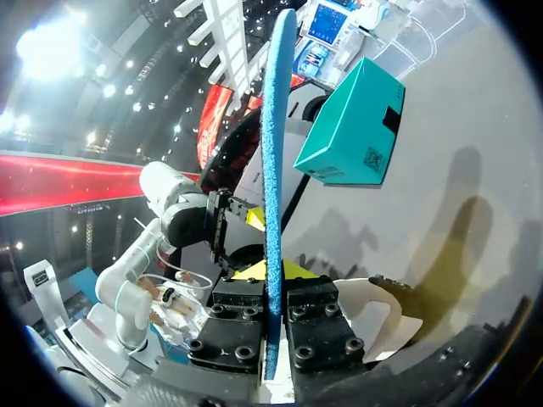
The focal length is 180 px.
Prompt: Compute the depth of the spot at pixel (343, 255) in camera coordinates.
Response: about 35.2 centimetres

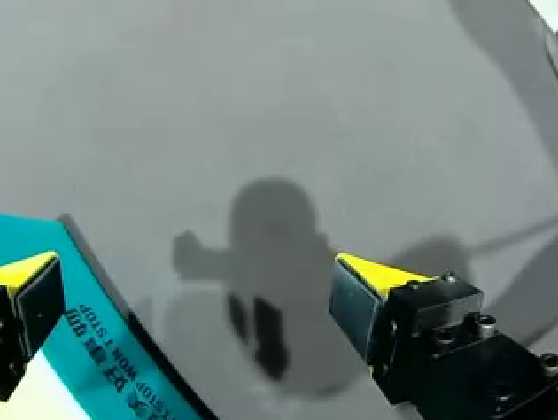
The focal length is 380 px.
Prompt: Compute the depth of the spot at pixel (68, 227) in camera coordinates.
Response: about 30.4 centimetres

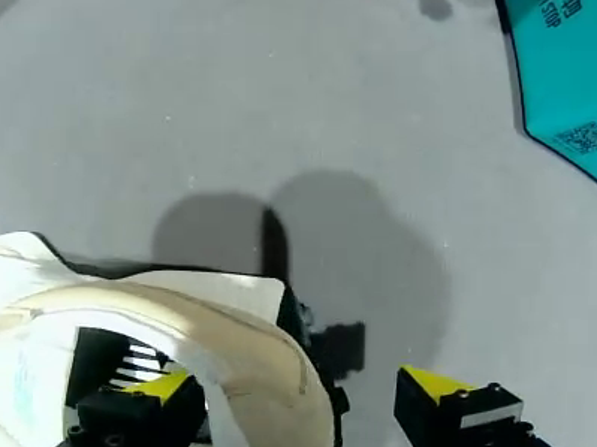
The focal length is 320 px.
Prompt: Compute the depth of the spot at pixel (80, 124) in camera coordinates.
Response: about 15.7 centimetres

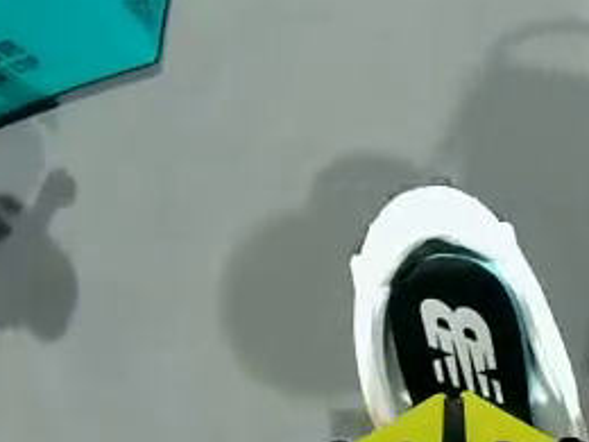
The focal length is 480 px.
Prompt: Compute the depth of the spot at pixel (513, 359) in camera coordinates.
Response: about 17.6 centimetres

